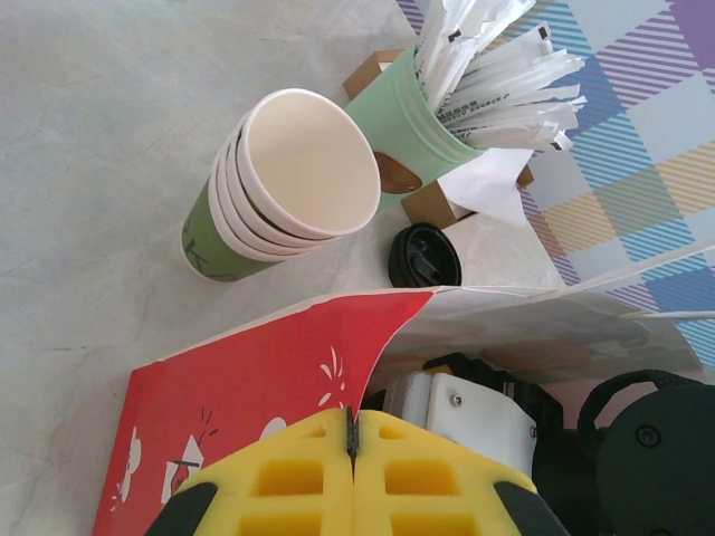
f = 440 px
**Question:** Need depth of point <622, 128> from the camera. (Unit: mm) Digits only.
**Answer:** 612

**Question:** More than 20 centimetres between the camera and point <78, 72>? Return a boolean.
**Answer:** true

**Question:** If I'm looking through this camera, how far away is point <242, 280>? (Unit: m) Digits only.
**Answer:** 0.367

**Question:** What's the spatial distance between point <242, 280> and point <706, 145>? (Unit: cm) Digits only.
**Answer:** 61.5

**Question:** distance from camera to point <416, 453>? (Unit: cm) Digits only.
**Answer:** 7.2

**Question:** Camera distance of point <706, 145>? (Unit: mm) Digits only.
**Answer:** 568

